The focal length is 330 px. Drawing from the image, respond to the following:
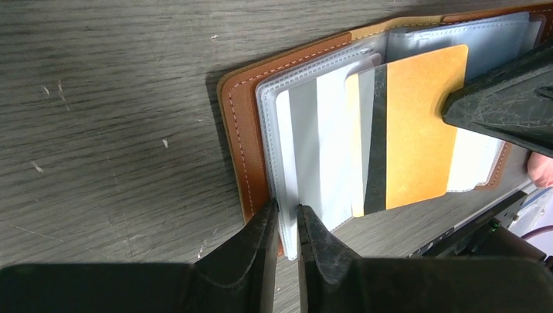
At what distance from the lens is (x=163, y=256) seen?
13.3 centimetres

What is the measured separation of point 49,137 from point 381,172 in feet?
0.44

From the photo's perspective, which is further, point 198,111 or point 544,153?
point 544,153

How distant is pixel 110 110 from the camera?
9.6cm

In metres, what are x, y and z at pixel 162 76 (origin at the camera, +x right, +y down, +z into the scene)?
(-0.033, -0.023, 0.099)

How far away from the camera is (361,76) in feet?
0.43

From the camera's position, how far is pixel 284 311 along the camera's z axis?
215 millimetres

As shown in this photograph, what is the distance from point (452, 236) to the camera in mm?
333

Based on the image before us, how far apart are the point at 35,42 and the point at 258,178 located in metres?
0.08

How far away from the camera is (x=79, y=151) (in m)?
0.10

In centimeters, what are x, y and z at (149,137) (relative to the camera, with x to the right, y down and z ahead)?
(-4.0, -0.6, 10.6)

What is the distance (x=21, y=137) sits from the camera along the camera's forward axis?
8.7 centimetres

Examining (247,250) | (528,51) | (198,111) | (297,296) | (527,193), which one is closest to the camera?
(247,250)

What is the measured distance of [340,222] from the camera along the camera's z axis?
0.563 ft

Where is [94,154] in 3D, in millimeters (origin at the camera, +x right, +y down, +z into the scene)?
(-53, -1, 99)

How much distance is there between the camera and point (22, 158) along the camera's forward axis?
90 mm

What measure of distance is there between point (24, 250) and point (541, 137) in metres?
0.20

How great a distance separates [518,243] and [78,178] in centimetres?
40.3

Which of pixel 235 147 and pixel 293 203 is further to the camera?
pixel 293 203

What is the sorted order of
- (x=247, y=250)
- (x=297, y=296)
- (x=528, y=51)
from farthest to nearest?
(x=297, y=296)
(x=528, y=51)
(x=247, y=250)

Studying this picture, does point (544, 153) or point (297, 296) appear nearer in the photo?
point (544, 153)

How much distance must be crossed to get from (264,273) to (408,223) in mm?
202

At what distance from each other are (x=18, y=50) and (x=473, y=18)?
0.16 m
